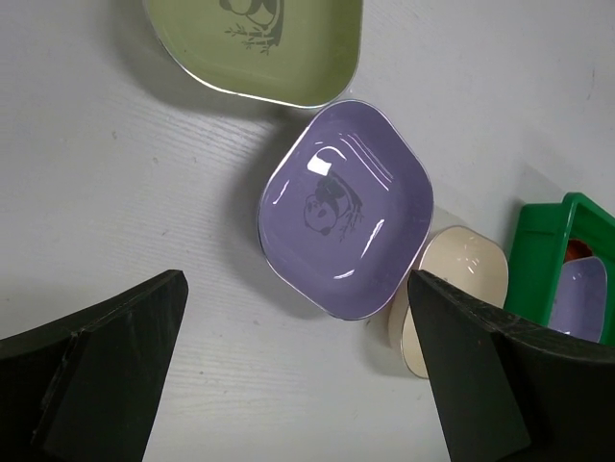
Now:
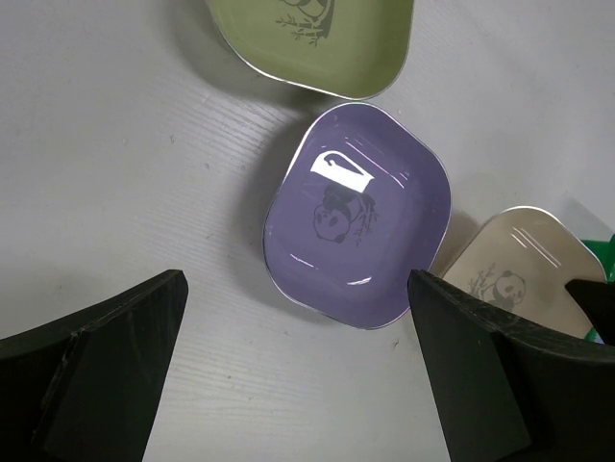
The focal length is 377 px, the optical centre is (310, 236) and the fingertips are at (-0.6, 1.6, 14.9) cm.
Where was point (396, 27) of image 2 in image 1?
[347, 31]
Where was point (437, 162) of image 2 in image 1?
[419, 165]
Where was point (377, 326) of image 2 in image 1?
[358, 318]
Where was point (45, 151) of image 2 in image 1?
out of view
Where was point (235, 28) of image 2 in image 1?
[180, 41]
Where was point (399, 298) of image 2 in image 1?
[378, 293]
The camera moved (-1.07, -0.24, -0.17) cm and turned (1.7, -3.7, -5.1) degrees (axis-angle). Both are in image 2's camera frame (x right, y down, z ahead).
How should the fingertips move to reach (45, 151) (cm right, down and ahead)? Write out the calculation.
Match in image 1: out of view, so can't triangulate
Depth ~ 19.9 cm
Right of the camera ~ -14.2 cm
Down from the camera ~ -4.5 cm
Offset = (right, down, depth) - fingertips = (-14.2, -4.5, 19.9) - (-0.6, 1.6, 14.9) = (-13.6, -6.1, 5.0) cm
Would closing now pinch that exact spot? no
